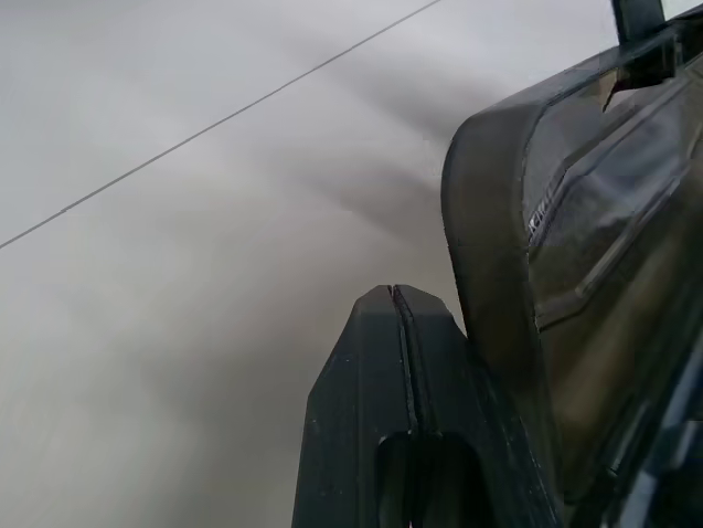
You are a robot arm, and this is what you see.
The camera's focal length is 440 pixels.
<question>Estimate how far from the lens point (506, 418) is. Report lengths in centimetres. A rough figure will do.</question>
<answer>6</answer>
<question>Which has the lower depth value, point (382, 31) or point (513, 197)?</question>
<answer>point (513, 197)</answer>
<question>quick check: point (653, 112) or point (499, 148) closer to cam?</question>
<answer>point (499, 148)</answer>
<question>Check if point (339, 87) is closer to camera than point (423, 320). (yes/no)</question>
<answer>no</answer>
